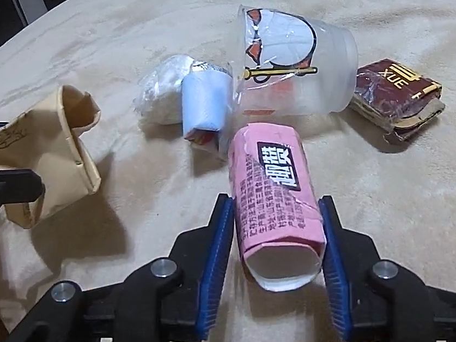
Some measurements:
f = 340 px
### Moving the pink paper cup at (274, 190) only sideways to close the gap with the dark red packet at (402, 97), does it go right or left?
Right

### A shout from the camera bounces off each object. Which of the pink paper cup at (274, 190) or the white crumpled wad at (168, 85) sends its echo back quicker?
The pink paper cup

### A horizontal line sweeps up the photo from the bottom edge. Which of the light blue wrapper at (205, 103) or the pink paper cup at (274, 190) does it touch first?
The pink paper cup

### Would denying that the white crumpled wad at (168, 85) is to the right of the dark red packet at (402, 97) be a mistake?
No

